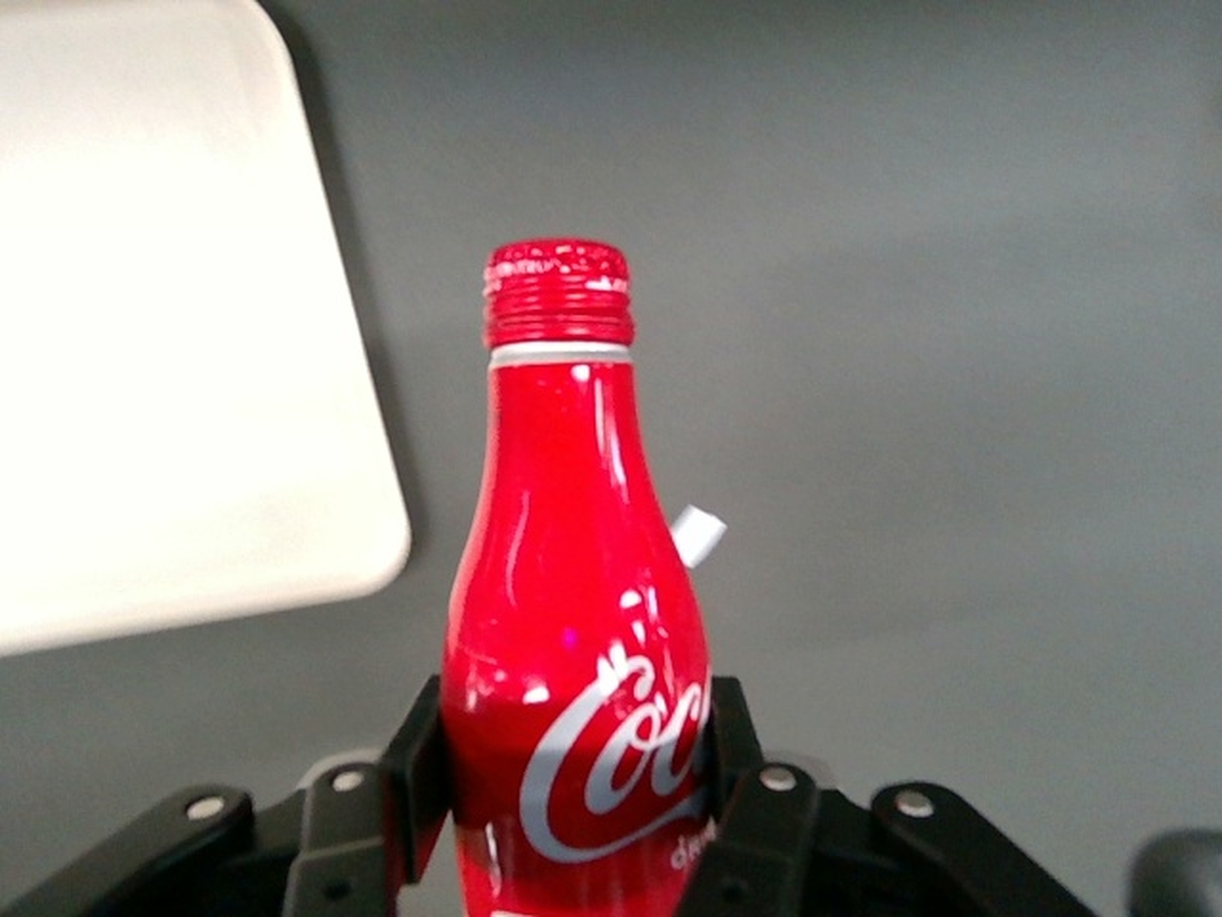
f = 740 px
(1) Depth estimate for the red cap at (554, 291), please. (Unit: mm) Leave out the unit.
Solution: 128
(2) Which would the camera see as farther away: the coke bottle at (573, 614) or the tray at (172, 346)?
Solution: tray
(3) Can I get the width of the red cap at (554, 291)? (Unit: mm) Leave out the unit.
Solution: 18
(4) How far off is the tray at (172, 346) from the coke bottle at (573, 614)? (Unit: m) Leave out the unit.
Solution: 0.286
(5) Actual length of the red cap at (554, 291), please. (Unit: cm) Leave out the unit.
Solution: 2.6
